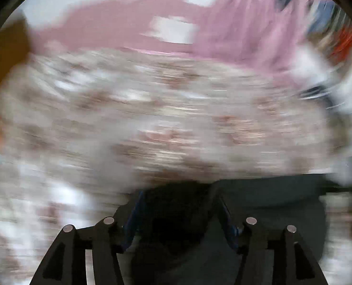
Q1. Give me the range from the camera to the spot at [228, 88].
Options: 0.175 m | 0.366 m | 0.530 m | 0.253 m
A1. 0.530 m

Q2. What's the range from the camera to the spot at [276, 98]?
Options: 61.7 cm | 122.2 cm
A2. 61.7 cm

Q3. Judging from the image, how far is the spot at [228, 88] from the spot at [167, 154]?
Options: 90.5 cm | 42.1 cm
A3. 42.1 cm

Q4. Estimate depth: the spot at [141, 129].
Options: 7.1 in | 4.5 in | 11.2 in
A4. 11.2 in

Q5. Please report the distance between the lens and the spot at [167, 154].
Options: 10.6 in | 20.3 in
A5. 10.6 in

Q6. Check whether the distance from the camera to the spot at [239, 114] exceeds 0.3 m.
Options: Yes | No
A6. Yes

